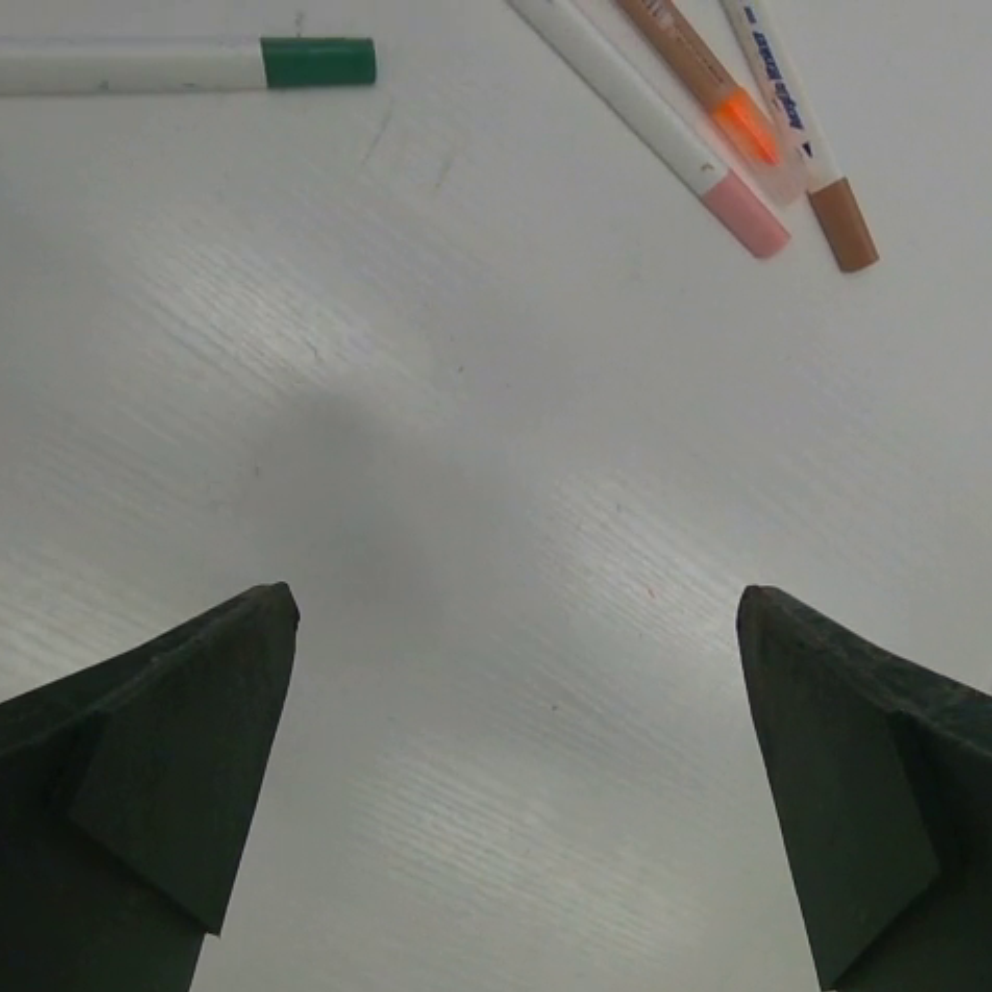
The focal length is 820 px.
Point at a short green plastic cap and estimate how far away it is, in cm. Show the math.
Pixel: (317, 63)
Edge pixels: (265, 63), (376, 63)
Size in pixels = 376 - 265 = 111 px
Actual size ≈ 3.0 cm
Distance = focal length × actual size / size in pixels = 820 × 3.0 / 111 = 22.2 cm
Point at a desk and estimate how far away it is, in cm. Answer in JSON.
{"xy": [501, 459], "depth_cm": 25.5}
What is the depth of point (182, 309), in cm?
22.6
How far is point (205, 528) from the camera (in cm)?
23.4
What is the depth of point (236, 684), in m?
0.122
